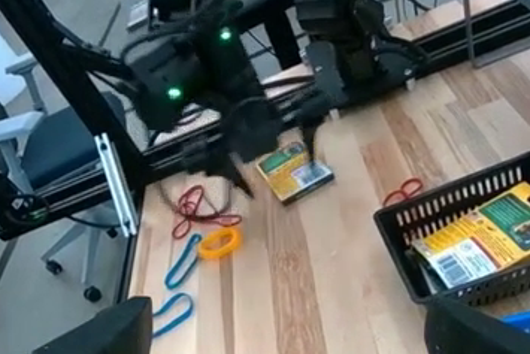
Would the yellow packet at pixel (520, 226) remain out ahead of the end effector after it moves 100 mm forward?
yes
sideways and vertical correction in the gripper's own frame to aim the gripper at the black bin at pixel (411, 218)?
right: 144 mm and down: 90 mm
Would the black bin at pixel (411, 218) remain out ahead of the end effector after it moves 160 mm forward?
yes
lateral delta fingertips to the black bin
right: 144 mm
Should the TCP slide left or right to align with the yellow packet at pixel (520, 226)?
right
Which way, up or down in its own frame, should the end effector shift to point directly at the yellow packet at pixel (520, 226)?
down
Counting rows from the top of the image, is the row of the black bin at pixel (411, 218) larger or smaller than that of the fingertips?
smaller
